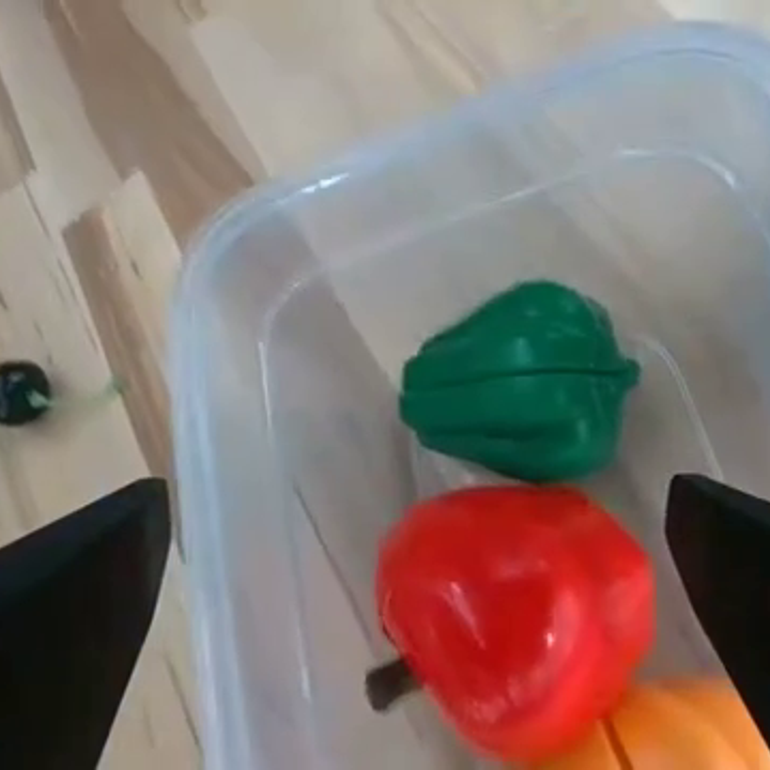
A person facing toward the camera: which side of the red toy tomato at (512, 567) is the tupperware on for them, right or left?
Left.

Numbering the items starting from the image's left edge, which gets number 1, the tupperware or the green toy pepper at (516, 381)?
The green toy pepper.

